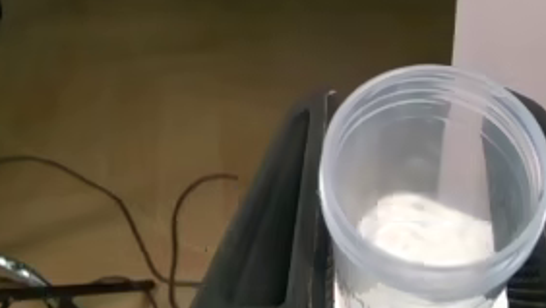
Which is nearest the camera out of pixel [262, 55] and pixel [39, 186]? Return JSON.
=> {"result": "pixel [39, 186]"}
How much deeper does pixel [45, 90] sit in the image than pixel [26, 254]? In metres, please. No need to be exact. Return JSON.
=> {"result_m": 0.5}
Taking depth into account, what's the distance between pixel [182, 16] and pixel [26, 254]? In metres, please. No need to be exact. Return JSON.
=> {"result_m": 1.1}
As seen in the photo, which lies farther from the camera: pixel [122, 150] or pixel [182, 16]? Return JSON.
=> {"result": "pixel [182, 16]"}
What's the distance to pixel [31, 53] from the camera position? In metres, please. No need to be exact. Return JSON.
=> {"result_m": 2.2}
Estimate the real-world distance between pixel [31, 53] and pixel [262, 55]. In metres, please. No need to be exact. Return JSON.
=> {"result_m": 0.8}
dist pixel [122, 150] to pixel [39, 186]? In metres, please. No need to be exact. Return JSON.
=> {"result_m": 0.2}
